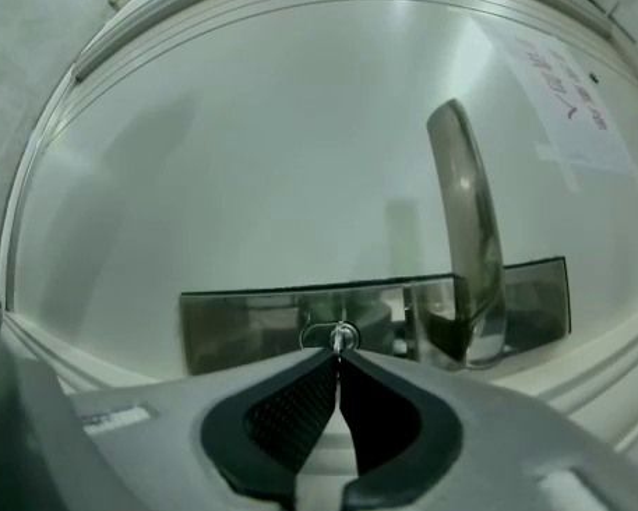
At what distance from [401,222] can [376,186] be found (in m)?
0.033

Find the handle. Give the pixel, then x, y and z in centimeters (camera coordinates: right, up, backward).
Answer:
(464,235), at (6.5, 0.8, -8.2)

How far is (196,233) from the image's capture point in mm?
170

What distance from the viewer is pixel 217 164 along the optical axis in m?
0.176

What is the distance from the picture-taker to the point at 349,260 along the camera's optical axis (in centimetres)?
14.4

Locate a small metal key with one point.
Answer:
(341, 338)

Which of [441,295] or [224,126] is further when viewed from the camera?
[224,126]

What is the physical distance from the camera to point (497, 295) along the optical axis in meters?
0.069

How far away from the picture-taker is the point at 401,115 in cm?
15.2

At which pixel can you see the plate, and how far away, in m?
(240, 319), 0.150 m

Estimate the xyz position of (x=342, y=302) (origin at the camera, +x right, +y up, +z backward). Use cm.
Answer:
(1.6, -3.1, -13.8)

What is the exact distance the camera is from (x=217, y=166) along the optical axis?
0.176 m

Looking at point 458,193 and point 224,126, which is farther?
point 224,126

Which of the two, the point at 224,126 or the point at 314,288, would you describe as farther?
the point at 224,126

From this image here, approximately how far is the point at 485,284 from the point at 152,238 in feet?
0.845

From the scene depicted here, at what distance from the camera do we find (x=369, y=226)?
14.5cm

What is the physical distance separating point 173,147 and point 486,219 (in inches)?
11.15

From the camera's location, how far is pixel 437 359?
0.130m

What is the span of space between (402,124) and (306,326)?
6.98 inches

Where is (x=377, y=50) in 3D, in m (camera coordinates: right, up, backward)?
(0.060, 0.227, -0.166)
